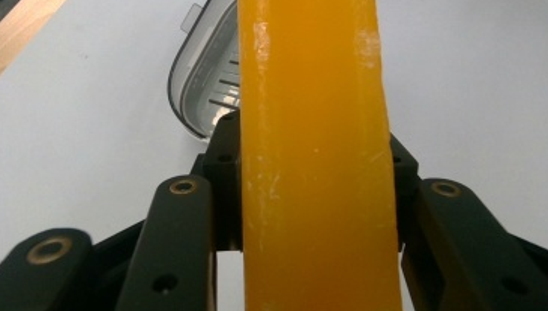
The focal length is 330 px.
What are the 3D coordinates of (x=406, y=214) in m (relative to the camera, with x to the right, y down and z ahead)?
(0.033, 0.015, 0.082)

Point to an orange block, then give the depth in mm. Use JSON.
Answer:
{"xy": [313, 146], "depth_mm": 73}

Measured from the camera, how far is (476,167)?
231 mm

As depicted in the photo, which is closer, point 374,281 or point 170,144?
point 374,281

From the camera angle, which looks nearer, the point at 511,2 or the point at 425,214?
the point at 425,214

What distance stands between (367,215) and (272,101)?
0.109ft

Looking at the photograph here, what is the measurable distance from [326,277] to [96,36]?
293 mm

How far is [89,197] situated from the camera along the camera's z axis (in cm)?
24.1

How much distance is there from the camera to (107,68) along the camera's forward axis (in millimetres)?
268

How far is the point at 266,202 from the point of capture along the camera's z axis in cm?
7.2

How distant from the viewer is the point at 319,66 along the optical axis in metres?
0.076

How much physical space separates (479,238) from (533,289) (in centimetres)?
1.2

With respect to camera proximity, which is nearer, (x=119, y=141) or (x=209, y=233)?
(x=209, y=233)

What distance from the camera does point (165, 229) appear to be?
64 millimetres

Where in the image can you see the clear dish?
(203, 84)

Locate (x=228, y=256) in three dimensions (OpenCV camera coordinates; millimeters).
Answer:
(-31, 69, 226)

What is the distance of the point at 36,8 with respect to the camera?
0.314 meters

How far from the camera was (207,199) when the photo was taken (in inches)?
2.88

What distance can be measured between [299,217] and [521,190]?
8.98 inches
